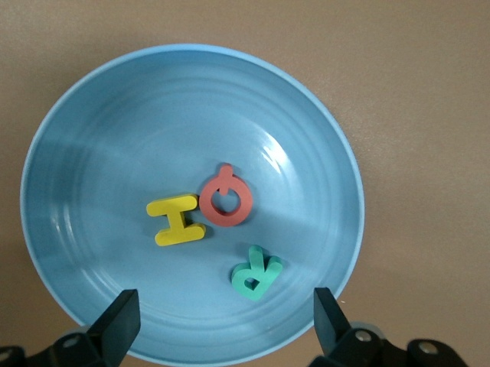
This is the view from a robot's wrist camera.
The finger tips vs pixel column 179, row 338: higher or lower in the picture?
higher
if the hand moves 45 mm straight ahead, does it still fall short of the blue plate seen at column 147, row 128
no
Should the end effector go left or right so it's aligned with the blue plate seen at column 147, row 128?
left
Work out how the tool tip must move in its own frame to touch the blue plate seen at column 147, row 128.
left 49 mm, up 92 mm and forward 25 mm
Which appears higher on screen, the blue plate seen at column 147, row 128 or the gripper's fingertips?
the blue plate seen at column 147, row 128
